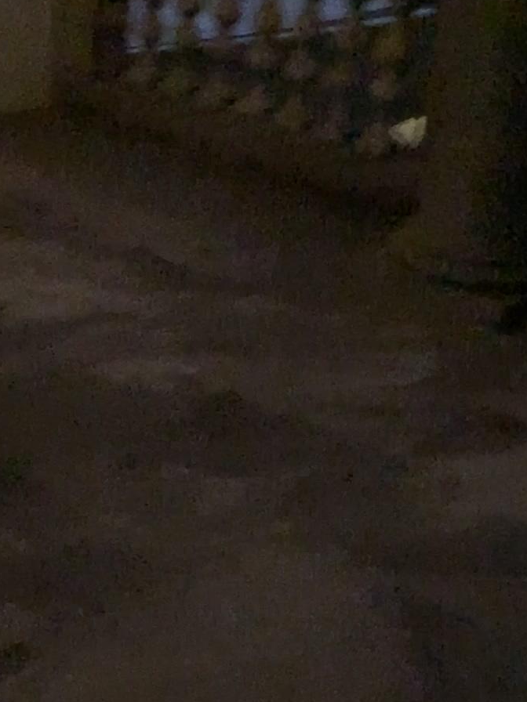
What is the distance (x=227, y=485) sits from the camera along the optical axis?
9.81 feet

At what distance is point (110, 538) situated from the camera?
8.90ft

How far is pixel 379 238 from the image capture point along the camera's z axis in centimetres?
478

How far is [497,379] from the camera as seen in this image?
3.75 meters

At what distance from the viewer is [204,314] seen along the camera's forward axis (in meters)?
3.94

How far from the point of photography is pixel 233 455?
10.3 feet

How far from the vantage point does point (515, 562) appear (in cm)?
284

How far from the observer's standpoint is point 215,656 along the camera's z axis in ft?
7.85
